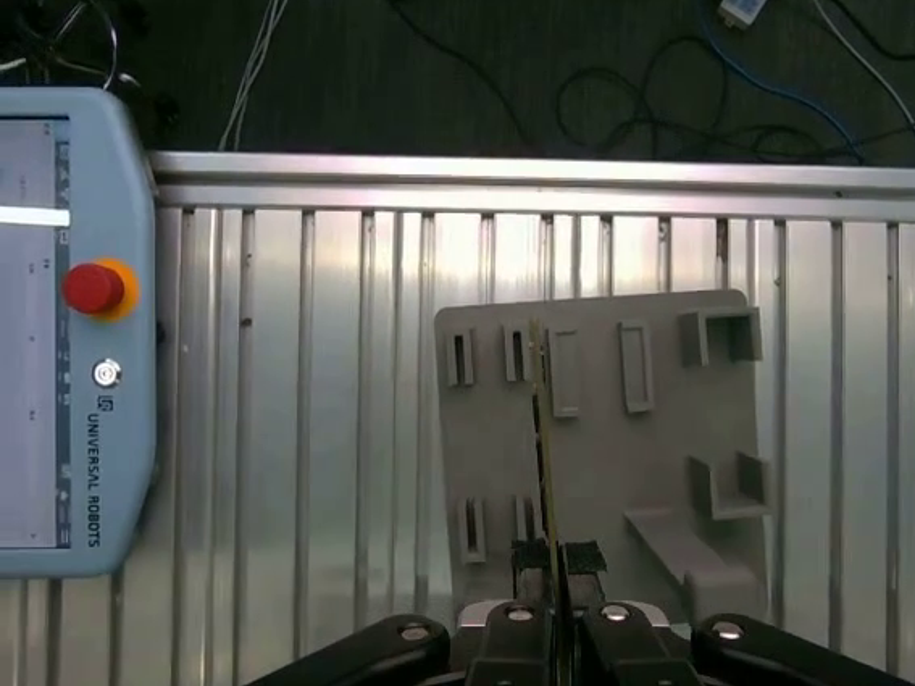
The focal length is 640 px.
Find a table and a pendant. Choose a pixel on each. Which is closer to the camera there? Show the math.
Table: pixel (323, 415), depth ≈ 42.1 cm
Pendant: pixel (66, 415), depth ≈ 38.2 cm
Compare the depths: 38.2 < 42.1
Closer: pendant
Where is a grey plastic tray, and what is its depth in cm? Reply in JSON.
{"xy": [646, 460], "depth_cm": 41.9}
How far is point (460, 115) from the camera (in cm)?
128.2
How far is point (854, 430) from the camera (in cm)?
43.1
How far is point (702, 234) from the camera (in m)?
0.433
